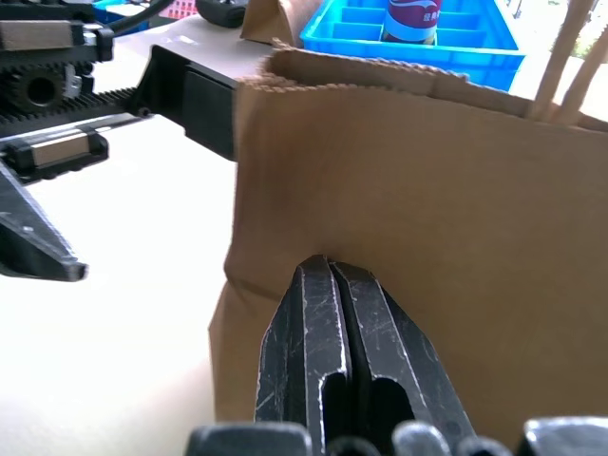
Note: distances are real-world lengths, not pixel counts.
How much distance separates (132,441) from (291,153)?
14.1 centimetres

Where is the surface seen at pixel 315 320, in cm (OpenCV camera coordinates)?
(0.3, 1.6, 6.5)

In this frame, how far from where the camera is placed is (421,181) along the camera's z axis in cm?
8.6

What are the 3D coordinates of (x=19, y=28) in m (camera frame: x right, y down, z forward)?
(-0.079, -0.057, 0.105)

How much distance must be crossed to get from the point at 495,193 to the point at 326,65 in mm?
48

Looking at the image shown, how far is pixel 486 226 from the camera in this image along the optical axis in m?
0.087

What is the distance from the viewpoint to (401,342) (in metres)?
0.063

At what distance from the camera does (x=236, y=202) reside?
0.320ft

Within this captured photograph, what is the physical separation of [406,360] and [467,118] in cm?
4.9

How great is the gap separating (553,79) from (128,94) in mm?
136

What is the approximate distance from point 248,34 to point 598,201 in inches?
22.22

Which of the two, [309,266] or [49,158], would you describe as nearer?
[309,266]

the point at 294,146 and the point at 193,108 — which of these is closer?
the point at 294,146

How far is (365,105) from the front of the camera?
82 millimetres

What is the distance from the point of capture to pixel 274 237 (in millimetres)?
100

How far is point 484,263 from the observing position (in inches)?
3.54

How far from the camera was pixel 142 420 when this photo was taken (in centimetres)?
16.1

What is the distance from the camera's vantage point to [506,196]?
0.269ft

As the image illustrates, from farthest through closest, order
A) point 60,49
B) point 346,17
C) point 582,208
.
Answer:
point 346,17, point 60,49, point 582,208

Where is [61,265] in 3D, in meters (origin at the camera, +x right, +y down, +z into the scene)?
(-0.053, 0.008, 0.083)

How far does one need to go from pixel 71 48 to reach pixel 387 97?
4.07 inches

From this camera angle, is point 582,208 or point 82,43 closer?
point 582,208

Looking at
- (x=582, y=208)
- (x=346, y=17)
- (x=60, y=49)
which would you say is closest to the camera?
(x=582, y=208)
